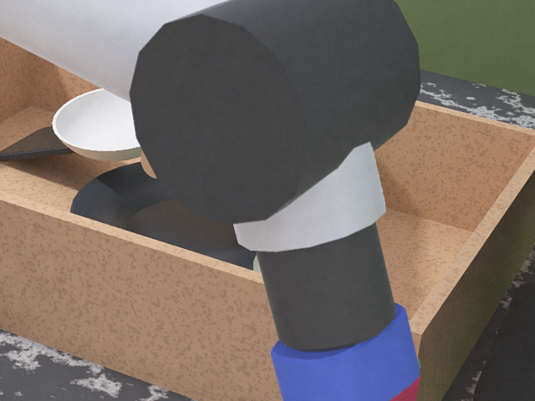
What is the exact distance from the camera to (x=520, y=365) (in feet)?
3.319

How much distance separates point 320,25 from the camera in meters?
0.568

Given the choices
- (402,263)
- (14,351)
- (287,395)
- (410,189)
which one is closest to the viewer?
(287,395)

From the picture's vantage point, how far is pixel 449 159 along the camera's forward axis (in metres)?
1.209

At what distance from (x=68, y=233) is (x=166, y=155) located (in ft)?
1.204

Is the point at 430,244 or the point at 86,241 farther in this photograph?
the point at 430,244

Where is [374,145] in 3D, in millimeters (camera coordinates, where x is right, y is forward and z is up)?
(53, 612, 27)

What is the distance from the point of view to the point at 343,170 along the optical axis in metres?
0.585

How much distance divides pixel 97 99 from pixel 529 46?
2.044ft

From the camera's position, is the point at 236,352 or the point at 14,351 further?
the point at 14,351

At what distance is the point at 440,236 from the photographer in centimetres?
121.4

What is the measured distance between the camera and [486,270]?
1.006 m

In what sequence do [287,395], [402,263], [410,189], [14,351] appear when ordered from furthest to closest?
[410,189] > [402,263] > [14,351] > [287,395]

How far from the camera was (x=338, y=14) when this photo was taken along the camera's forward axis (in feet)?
1.910

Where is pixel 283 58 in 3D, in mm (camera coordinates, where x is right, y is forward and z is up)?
(7, 535, 62)

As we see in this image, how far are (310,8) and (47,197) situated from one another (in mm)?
688

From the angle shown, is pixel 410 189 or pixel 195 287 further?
pixel 410 189

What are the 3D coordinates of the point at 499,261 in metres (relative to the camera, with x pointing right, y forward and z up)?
(0.198, 1.052, -0.052)

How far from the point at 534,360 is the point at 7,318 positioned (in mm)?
434

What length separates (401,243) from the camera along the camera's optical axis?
47.03 inches

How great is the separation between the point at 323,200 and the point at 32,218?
0.420 meters

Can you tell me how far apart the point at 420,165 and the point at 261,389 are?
1.275ft

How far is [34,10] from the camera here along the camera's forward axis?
24.74 inches
